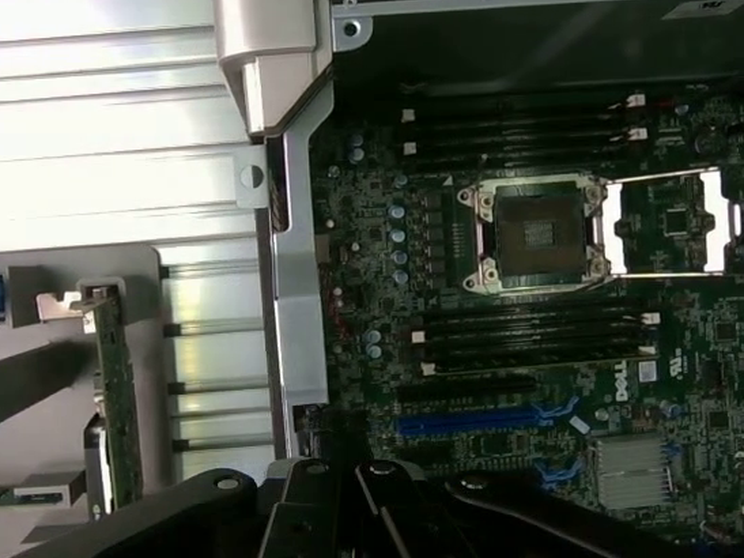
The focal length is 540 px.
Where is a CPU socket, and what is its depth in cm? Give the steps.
Position in the image: (536, 223)
Opposite edges: (475, 238), (601, 230)
Apparent span = sqrt((601 - 475)**2 + (238 - 230)**2) = 126 px
Actual span ~ 8.2 cm
Distance = focal length * actual span / apparent span = 540 * 8.2 / 126 = 35.1 cm
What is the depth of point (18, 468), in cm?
36.0
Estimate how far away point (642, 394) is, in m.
0.35
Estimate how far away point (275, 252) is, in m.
0.21
